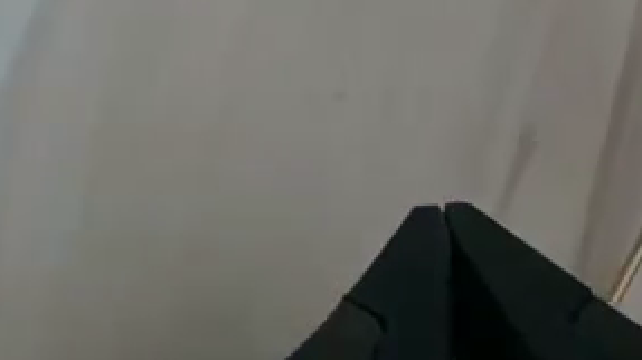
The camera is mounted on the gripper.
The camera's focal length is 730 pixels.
Where along the depth axis is point (68,218), counting from the camera?
Answer:
14.9 cm
Taking depth into account, what's the distance between point (437,10) and point (466,253)?
Answer:
24.9 cm
distance from camera to point (437,10)?
Answer:
31.8 cm
What depth would a depth sensor at the camera report for point (542,209)?
Answer:
32.3 cm
Say the depth of point (558,121).
Answer:
32.7 cm
